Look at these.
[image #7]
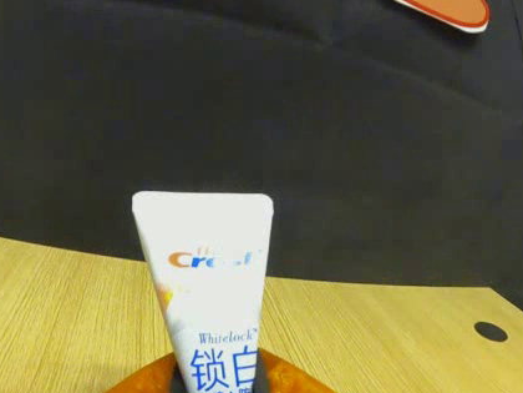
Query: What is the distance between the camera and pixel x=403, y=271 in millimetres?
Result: 545 mm.
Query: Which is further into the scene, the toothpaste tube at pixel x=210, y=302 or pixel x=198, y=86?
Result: Pixel x=198, y=86.
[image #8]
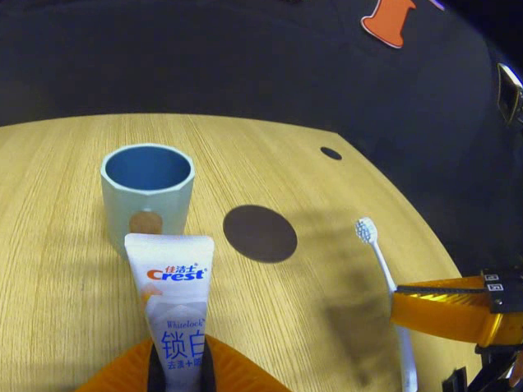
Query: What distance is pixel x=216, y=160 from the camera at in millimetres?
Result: 435 mm.
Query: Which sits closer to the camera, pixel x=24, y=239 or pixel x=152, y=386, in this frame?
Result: Pixel x=152, y=386.
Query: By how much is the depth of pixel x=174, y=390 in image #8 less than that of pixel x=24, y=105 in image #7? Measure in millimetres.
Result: 280 mm.
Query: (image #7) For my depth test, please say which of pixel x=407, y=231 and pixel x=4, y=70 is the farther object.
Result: Pixel x=407, y=231.
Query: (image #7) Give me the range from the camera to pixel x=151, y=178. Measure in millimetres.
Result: 429 mm.
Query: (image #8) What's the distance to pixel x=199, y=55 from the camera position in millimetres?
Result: 446 mm.
